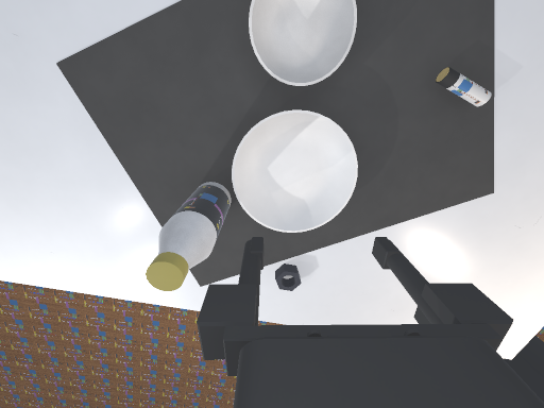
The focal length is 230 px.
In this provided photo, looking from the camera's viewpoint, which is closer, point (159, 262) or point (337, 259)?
point (159, 262)

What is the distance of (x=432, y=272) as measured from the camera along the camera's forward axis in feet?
1.315

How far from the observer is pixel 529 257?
39.1cm

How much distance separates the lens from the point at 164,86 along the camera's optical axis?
28.2 cm

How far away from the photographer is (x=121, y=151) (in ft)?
1.024

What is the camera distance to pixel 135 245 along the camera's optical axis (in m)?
0.372

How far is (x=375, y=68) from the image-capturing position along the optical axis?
278mm

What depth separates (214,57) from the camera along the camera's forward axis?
27.1 cm

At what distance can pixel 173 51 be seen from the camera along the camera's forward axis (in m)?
0.268

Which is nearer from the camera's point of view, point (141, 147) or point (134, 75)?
point (134, 75)

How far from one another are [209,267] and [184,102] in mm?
257

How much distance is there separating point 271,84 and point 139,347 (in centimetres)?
190.9

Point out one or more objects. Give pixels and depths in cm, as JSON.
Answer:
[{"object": "bottle", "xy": [189, 236], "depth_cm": 20.9}, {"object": "battery", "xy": [463, 86], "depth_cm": 27.0}, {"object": "nut", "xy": [287, 282], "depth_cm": 39.5}, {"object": "bowl", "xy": [294, 171], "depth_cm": 32.2}]

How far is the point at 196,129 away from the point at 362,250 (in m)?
0.319

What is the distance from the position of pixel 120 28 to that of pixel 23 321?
6.716ft

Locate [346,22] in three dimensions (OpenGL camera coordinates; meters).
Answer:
(0.080, 0.193, -0.242)

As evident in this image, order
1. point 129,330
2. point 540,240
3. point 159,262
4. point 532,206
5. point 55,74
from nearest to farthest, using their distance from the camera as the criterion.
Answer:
point 159,262 → point 55,74 → point 532,206 → point 540,240 → point 129,330

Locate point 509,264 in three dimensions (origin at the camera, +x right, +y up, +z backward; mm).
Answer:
(413, -104, -396)
